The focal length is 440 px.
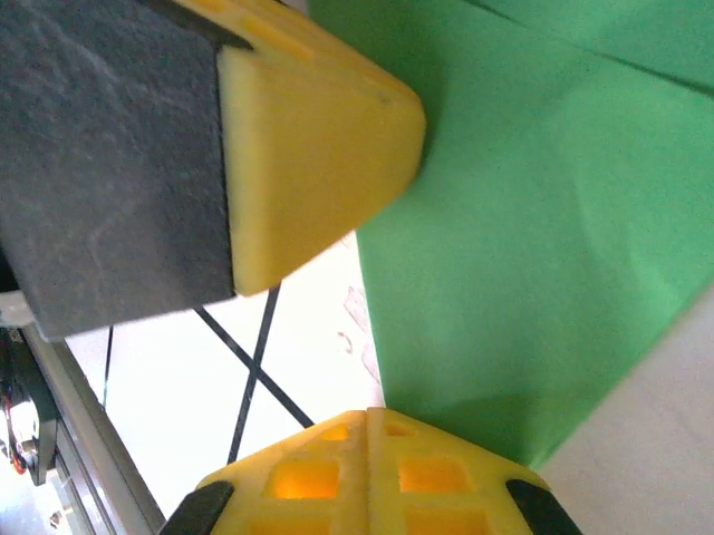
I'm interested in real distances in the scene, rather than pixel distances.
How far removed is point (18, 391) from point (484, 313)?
35.2cm

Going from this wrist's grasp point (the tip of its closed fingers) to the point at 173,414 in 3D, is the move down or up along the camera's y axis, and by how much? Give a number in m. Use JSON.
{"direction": "down", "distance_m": 0.019}

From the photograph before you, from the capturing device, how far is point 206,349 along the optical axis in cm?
14.3

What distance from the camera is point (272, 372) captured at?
120 millimetres

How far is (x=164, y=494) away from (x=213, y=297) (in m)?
0.151

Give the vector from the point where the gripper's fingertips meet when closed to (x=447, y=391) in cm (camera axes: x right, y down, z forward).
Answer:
(1.5, -1.2, -1.1)

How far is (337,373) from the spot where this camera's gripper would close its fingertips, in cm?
1.6

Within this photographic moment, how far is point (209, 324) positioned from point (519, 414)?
10.0 cm

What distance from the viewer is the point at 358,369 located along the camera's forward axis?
98 mm

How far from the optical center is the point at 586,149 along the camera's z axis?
6.3cm

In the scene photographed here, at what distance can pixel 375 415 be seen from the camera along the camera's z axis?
8.5cm

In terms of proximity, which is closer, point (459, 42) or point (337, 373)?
point (459, 42)

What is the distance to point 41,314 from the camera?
6.4 centimetres

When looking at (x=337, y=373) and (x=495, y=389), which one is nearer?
(x=495, y=389)

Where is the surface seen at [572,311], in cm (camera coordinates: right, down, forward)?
(3.3, 0.6, 6.6)

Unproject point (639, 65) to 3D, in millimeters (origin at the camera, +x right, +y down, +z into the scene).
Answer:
(38, -28, 58)

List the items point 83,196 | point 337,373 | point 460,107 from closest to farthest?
point 83,196
point 460,107
point 337,373

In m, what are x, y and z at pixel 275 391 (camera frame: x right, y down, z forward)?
(-0.022, 0.033, 0.120)

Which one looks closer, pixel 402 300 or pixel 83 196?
pixel 83 196

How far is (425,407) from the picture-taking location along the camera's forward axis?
0.086 metres

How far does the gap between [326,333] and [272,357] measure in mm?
23

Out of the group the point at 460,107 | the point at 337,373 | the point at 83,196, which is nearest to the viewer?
the point at 83,196

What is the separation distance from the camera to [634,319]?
6.1 cm

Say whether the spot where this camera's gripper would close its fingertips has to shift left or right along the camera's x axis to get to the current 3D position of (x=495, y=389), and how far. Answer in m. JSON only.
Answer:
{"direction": "right", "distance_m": 0.022}

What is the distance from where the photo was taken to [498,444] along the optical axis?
0.077m

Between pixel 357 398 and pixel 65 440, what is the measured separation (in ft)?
0.856
